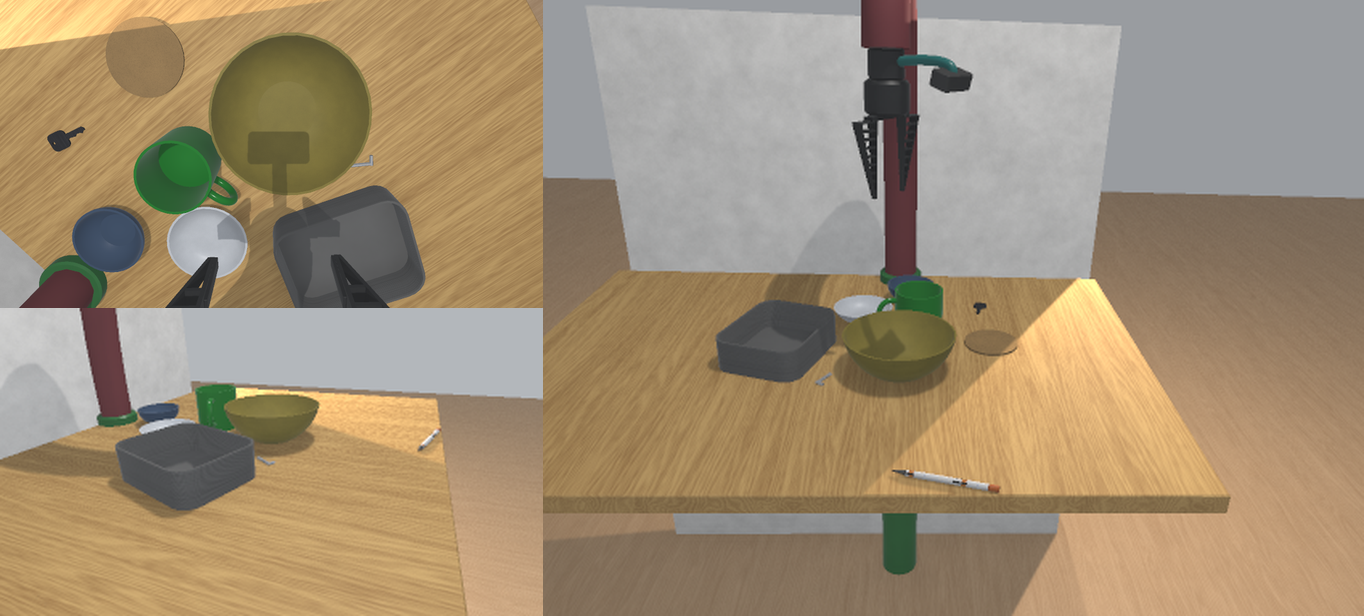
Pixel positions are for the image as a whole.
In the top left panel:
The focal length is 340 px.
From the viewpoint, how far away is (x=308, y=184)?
418 mm

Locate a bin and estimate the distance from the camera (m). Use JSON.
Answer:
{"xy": [354, 237], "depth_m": 0.496}

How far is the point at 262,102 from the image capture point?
442 millimetres

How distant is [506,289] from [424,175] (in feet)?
0.777

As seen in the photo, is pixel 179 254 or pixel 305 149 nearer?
pixel 305 149

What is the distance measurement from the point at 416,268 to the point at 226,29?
0.408m

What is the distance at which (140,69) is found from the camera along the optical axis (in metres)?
0.429

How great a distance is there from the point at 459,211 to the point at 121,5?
52.7cm

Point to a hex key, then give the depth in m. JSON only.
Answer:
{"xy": [365, 164], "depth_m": 0.465}

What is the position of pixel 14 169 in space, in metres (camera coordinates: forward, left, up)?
(0.466, 0.350, -0.021)

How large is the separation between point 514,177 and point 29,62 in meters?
0.661

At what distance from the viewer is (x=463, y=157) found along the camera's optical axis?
469 mm

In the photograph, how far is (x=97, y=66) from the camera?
432mm

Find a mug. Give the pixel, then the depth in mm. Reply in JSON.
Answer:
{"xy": [180, 172], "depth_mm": 465}

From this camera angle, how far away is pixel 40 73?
0.433 metres

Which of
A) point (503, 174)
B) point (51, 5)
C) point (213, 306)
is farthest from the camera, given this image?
point (213, 306)

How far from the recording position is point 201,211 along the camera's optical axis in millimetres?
471

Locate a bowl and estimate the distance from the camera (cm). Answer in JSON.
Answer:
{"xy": [290, 113], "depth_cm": 44.6}

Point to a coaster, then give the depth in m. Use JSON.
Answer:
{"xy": [144, 57], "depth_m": 0.426}

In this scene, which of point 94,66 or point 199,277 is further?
point 94,66

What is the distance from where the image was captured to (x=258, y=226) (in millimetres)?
493

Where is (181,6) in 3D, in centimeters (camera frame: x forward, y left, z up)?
(41.5, 10.9, 17.8)
